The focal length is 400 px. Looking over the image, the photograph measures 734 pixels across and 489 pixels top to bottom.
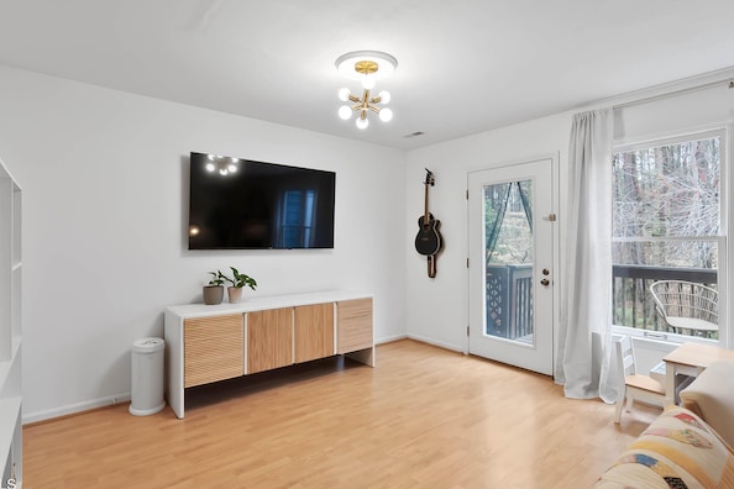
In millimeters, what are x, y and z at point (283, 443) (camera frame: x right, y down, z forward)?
(-533, 1280, 2539)

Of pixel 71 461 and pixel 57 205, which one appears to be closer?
pixel 71 461

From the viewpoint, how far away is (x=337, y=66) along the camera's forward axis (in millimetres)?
2637

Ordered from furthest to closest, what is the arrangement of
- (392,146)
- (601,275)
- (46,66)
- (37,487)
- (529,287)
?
(392,146)
(529,287)
(601,275)
(46,66)
(37,487)

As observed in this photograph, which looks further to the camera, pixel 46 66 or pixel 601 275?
pixel 601 275

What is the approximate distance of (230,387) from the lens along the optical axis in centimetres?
355

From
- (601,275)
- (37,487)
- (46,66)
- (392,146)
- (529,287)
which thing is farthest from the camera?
(392,146)

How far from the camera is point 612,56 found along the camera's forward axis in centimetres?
256

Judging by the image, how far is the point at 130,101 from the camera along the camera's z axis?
322cm

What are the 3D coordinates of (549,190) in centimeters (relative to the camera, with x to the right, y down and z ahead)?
(175, -51, 377)

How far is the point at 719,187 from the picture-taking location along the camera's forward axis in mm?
2858

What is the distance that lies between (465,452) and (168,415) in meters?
2.16

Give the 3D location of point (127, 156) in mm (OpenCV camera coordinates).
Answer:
(-1935, -716, 3224)

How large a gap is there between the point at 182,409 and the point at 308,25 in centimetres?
274

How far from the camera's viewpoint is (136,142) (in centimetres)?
326

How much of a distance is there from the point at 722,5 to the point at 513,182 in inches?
85.4

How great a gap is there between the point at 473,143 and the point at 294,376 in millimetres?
3137

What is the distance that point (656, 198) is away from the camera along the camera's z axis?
319 centimetres

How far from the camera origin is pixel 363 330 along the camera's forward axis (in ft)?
13.2

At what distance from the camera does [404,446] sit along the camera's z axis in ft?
8.16

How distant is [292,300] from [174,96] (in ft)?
6.59

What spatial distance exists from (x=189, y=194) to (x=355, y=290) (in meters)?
2.04

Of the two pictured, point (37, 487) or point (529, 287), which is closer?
point (37, 487)
